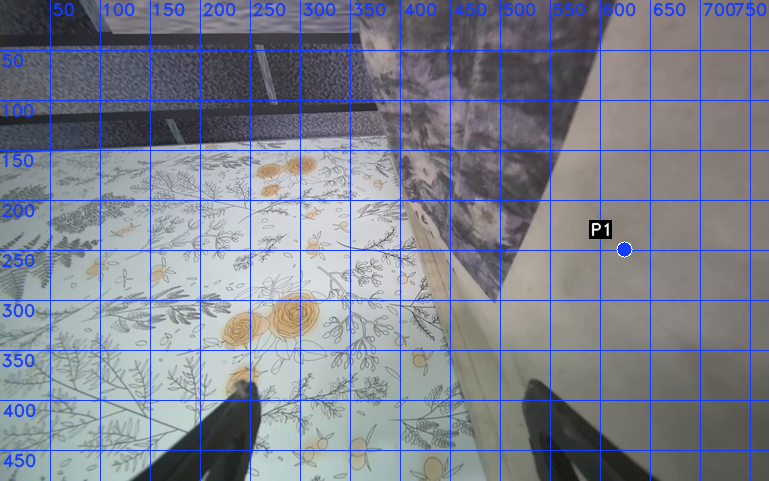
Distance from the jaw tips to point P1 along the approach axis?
0.6 centimeters
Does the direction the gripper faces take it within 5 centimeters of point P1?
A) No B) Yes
A
